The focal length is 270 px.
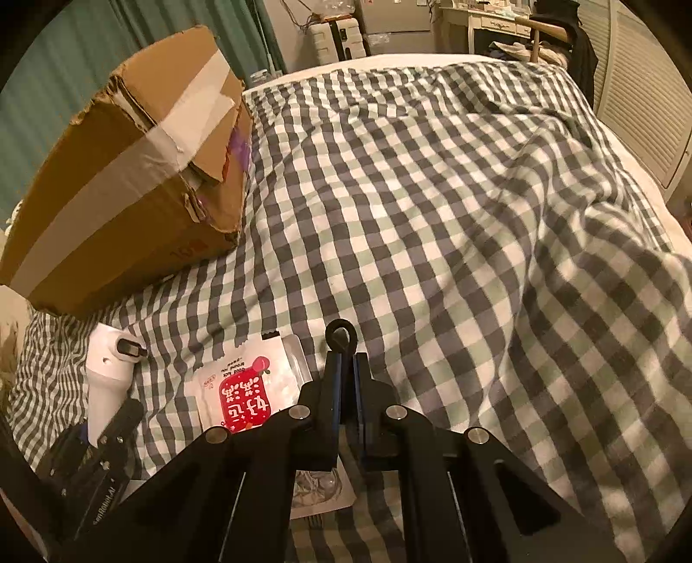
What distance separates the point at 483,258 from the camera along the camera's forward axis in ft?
0.376

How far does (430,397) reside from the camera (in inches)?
4.11

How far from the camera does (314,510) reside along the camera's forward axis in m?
0.101

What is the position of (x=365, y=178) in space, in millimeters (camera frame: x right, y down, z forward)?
(14, -78, 174)

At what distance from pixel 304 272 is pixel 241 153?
0.136 m

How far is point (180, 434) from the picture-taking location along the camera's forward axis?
131 millimetres

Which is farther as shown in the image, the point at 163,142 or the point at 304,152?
the point at 304,152

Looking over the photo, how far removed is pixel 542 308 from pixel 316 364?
118 mm

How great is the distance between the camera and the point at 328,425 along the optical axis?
0.069 metres

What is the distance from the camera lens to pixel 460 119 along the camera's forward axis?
0.173 metres

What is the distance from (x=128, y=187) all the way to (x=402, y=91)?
0.879ft

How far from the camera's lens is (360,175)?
0.176 m

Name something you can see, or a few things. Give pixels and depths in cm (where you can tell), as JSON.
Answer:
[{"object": "cardboard box", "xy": [130, 195], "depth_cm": 10.9}, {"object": "red-labelled packet", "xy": [242, 390], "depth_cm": 13.5}, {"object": "checked bedspread", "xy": [454, 217], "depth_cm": 14.8}, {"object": "black ring", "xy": [341, 336]}]

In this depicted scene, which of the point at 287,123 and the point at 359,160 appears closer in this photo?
the point at 359,160

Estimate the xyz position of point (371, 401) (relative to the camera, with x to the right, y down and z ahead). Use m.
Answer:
(0.008, 0.036, 0.080)

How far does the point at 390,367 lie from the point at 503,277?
6.8 cm

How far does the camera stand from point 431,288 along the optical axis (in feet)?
0.449
